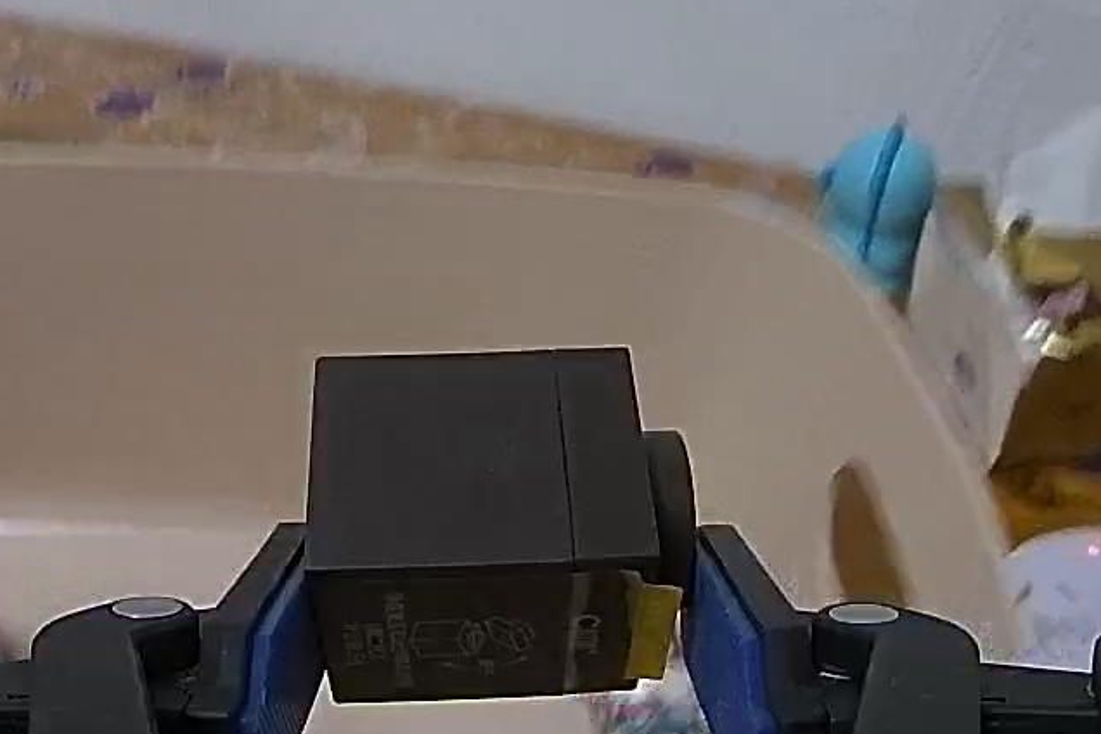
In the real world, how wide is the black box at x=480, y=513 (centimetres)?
It measures about 4.0 centimetres.
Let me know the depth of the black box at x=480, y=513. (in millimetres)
The camera is 130 millimetres from the black box at x=480, y=513.
